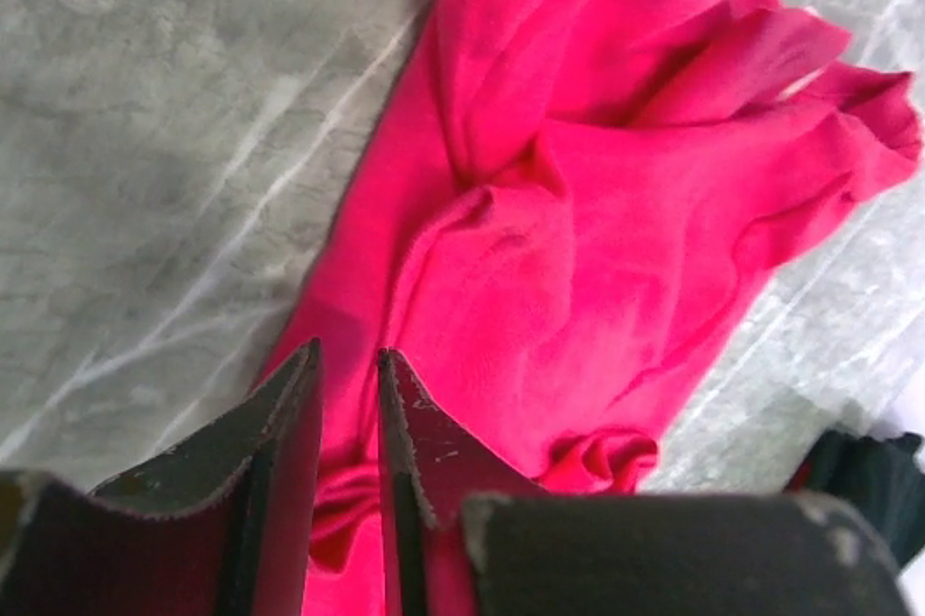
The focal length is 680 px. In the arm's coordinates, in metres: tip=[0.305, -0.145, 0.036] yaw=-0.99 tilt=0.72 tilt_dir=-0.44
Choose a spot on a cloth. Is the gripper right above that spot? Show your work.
Cloth: pixel (615, 136)
Spot straight below the gripper: (300, 320)
Offset right in the image: about 0.088 m
Offset up in the image: about 0.033 m
Image right, in the arm's axes = (cos(yaw), sin(yaw)) = (cos(-0.99), sin(-0.99)) = (0.549, -0.836)
Image up, in the arm's axes = (-sin(yaw), cos(yaw)) = (0.836, 0.549)
Move = offset right * image right + offset up * image up = 0.088 * (0.549, -0.836) + 0.033 * (0.836, 0.549) = (0.076, -0.055) m
Target = tip + move = (0.305, -0.145) + (0.076, -0.055) = (0.381, -0.200) m
Distance to move = sqrt(0.076^2 + (-0.055)^2) = 0.094 m
Lined up (within 0.02 m)? 0.094 >= 0.02, so no
